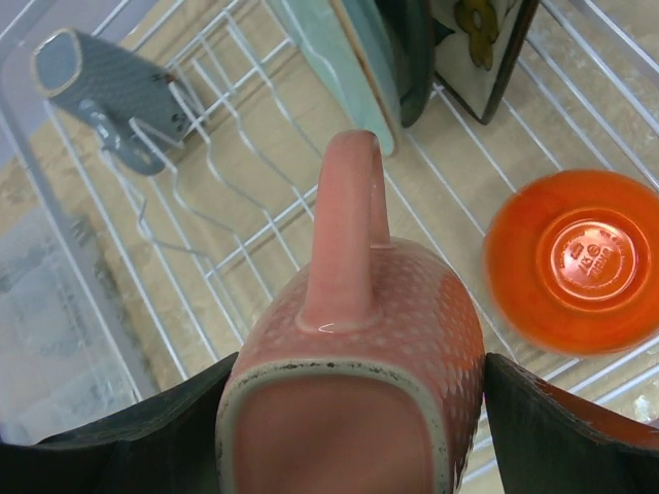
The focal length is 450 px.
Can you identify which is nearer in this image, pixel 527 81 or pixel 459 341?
pixel 459 341

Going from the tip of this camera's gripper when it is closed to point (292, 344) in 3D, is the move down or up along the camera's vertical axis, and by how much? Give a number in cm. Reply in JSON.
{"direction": "up", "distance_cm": 1.8}

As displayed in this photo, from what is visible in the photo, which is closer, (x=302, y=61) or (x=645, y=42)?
(x=645, y=42)

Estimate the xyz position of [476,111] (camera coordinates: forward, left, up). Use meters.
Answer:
(0.275, -0.093, 0.086)

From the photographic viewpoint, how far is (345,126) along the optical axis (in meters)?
0.34

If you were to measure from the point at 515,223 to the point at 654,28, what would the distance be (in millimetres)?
172

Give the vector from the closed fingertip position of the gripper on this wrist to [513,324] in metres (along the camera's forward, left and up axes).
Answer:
(0.097, -0.091, -0.006)

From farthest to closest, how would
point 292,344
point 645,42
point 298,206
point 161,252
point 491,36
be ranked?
point 161,252, point 298,206, point 645,42, point 491,36, point 292,344

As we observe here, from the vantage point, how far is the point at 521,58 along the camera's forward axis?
29.5 cm

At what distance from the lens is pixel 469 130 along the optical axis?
29.8cm

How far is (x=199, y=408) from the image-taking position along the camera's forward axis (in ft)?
0.32

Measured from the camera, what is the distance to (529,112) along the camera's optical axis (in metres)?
0.29

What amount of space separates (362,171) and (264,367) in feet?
0.17

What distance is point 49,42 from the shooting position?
310 mm

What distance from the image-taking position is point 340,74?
0.907ft

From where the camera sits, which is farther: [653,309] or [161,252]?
[161,252]

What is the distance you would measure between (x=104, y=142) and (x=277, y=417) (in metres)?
0.29

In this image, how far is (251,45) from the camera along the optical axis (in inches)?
15.06

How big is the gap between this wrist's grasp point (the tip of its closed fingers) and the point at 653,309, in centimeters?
15.2

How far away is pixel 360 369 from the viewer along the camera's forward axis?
88mm

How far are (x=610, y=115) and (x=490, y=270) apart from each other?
0.14 meters

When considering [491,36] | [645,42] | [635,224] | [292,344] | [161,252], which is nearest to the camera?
[292,344]

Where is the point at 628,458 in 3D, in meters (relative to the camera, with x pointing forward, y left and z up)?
(0.059, -0.043, -0.030)

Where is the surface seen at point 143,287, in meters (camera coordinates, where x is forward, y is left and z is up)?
(0.401, 0.159, -0.035)

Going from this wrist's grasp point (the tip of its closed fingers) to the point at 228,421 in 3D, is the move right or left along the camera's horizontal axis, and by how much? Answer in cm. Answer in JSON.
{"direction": "left", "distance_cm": 3.3}

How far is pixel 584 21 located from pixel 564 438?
0.994 ft
